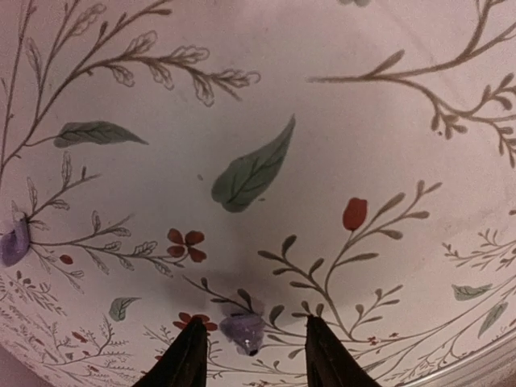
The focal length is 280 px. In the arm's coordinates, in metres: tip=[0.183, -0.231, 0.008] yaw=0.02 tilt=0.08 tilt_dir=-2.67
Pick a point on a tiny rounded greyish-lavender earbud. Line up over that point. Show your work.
Tiny rounded greyish-lavender earbud: pixel (243, 330)
Where the gripper would land: (257, 322)
Offset right in the picture: about -0.006 m
Offset up in the picture: about -0.003 m
Picture right, in the arm's axes = (cos(yaw), sin(yaw)) = (cos(0.02), sin(0.02)) = (1.000, 0.020)
Picture up, in the arm's axes = (-sin(yaw), cos(yaw)) = (-0.020, 1.000)
Move = offset right * picture right + offset up * picture up = -0.006 * (1.000, 0.020) + (-0.003) * (-0.020, 1.000) = (-0.006, -0.003) m
Target = tip + move = (0.183, -0.231) + (-0.006, -0.003) = (0.177, -0.234) m
Length of the move = sqrt((-0.006)^2 + (-0.003)^2) = 0.007 m
Lined up already (within 0.02 m)? 0.007 < 0.02, so yes
